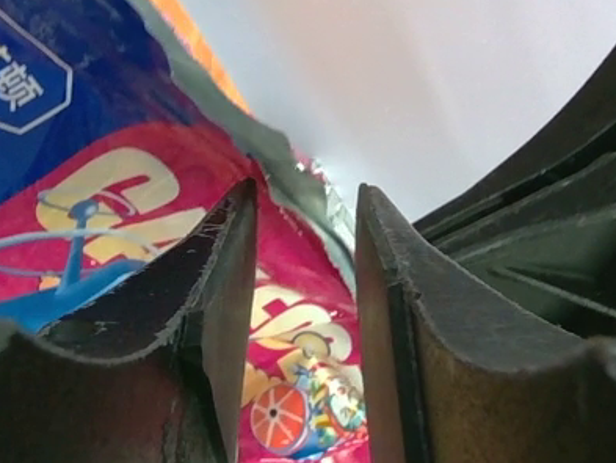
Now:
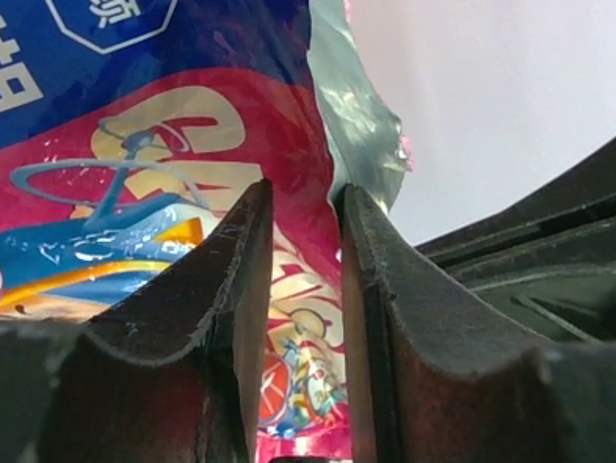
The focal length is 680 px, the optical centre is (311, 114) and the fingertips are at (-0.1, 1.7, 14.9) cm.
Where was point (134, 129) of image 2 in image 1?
[75, 199]
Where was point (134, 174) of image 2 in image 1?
[90, 242]
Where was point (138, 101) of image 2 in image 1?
[70, 172]
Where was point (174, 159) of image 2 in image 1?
[126, 224]
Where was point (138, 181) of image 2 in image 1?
[96, 248]
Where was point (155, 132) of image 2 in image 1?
[99, 200]
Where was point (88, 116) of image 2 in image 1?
[26, 192]
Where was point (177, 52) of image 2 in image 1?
[90, 120]
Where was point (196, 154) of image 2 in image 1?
[143, 215]
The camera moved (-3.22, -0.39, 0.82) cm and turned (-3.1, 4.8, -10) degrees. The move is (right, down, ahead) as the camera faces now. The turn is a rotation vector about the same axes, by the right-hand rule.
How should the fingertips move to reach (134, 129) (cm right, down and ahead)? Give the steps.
Match in image 1: (75, 199)
Lens distortion: small
Without the rotation = (75, 199) rotated by (3.1, -4.8, 10) degrees = (2, 116)
Parallax in x = 2 - 134 = -132 px
Pixels from centre = 2 - 311 = -309 px
Depth = (focal length · move right - pixels from centre · move ahead) / parallax = (680 · (-3.22) - (-309) · 0.82) / (-132) = (-2189.6 - (-253.38)) / (-132) = -1936.22 / (-132) = 14.7 cm
Right of the camera = (x - centre x) · depth / focal length = (134 - 311) · 14.7 / 680 = -3.8 cm
Down from the camera = (y - centre y) · depth / focal length = (129 - 114) · 14.7 / 680 = 0.3 cm
From the fingertips = (right, down, depth) - fingertips = (-3.8, 0.3, 14.7) - (-0.1, 1.7, 14.9) = (-3.7, -1.4, -0.2) cm
Between the fingers? maybe
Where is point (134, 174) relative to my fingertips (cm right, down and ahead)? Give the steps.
Match in image 1: (90, 242)
Lens distortion: small
Without the rotation = (90, 242) rotated by (3.1, -4.8, 10) degrees = (11, 162)
Parallax in x = 11 - 134 = -123 px
Pixels from centre = 11 - 311 = -300 px
Depth = (focal length · move right - pixels from centre · move ahead) / parallax = (680 · (-3.22) - (-300) · 0.82) / (-123) = (-2189.6 - (-246)) / (-123) = -1943.6 / (-123) = 15.8 cm
Right of the camera = (x - centre x) · depth / focal length = (134 - 311) · 15.8 / 680 = -4.1 cm
Down from the camera = (y - centre y) · depth / focal length = (174 - 114) · 15.8 / 680 = 1.4 cm
From the fingertips = (right, down, depth) - fingertips = (-4.1, 1.4, 15.8) - (-0.1, 1.7, 14.9) = (-4.0, -0.3, 0.9) cm
Between the fingers? maybe
